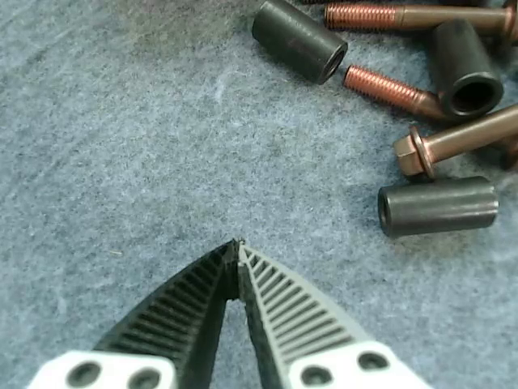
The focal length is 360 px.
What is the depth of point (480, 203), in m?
0.117
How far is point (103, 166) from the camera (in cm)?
15.2
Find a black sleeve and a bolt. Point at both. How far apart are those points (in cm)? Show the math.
Black sleeve: at (437, 207), depth ≈ 11.9 cm
Bolt: at (453, 142), depth ≈ 12.2 cm
Offset in the image plane ≈ 2.3 cm
Depth offset = 12.2 - 11.9 = 0.3 cm
Total distance = √(offset in the image plane² + depth offset²) = √(2.3² + 0.3²) = 2.3 cm
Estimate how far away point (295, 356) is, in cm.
7.9
